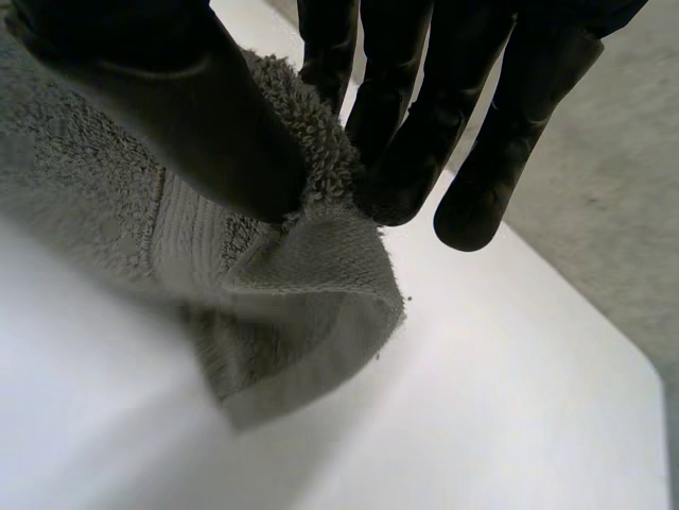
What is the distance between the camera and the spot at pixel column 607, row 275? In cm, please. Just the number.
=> 60.9
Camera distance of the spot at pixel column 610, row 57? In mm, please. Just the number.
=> 534
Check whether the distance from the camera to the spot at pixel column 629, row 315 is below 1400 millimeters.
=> Yes.
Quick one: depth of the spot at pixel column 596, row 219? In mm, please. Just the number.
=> 595
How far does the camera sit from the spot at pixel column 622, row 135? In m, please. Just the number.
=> 0.551
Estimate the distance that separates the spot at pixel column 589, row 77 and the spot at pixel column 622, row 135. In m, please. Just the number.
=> 0.089
